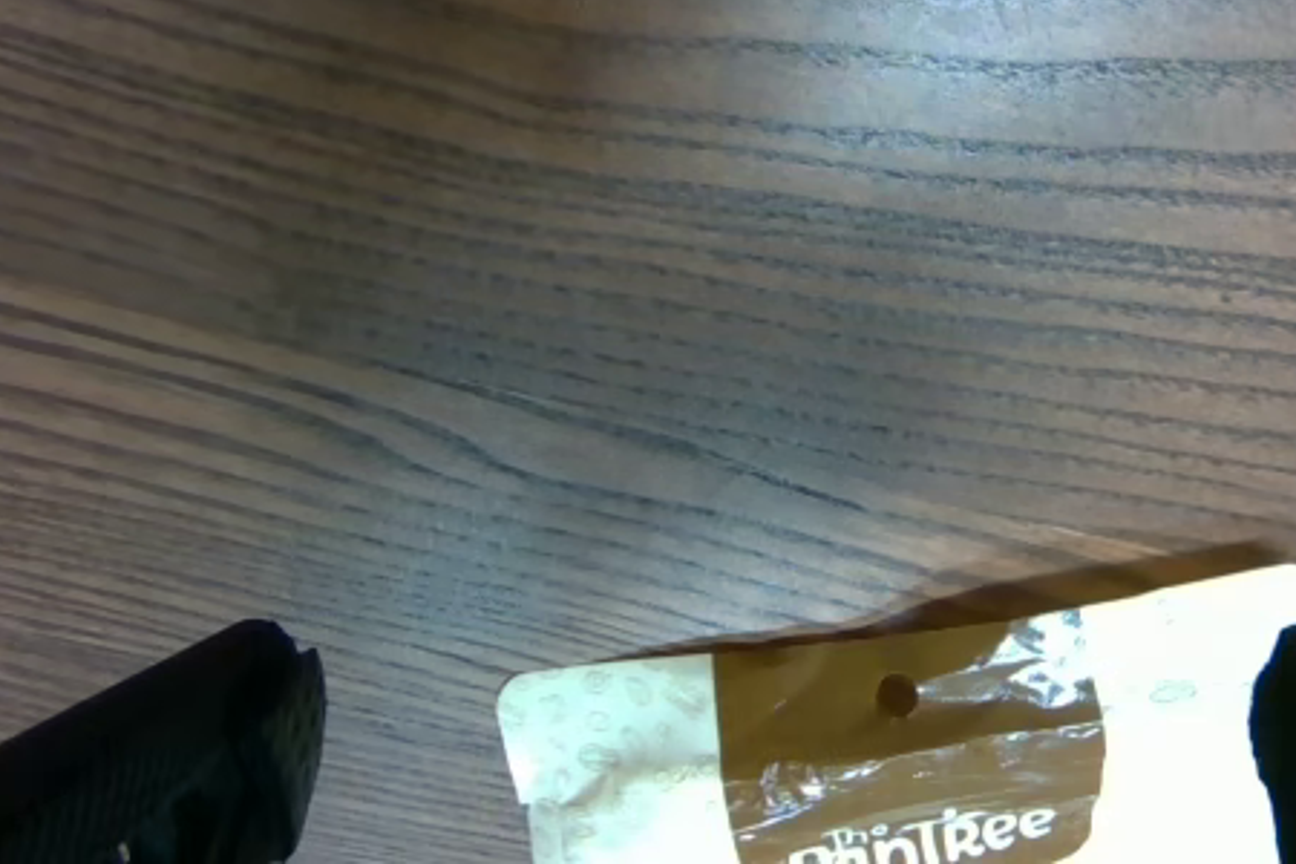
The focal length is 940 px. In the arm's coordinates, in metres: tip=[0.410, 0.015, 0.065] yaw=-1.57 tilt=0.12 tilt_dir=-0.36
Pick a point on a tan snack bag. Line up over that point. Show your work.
Tan snack bag: at (1029, 738)
Spot straight below the gripper: (732, 404)
Offset right in the picture ~ 0.055 m
Offset up in the picture ~ -0.061 m
Picture right, in the arm's axes = (cos(yaw), sin(yaw)) = (cos(-1.57), sin(-1.57)) = (0.001, -1.000)
Picture up, in the arm's axes = (-sin(yaw), cos(yaw)) = (1.000, 0.001)
Move = offset right * picture right + offset up * picture up = 0.055 * (0.001, -1.000) + (-0.061) * (1.000, 0.001) = (-0.061, -0.055) m
Target = tip + move = (0.410, 0.015) + (-0.061, -0.055) = (0.349, -0.040) m
Length of the move = sqrt((-0.061)**2 + (-0.055)**2) = 0.082 m
Lined up before moving (within 0.02 m)? 0.082 >= 0.02, so no
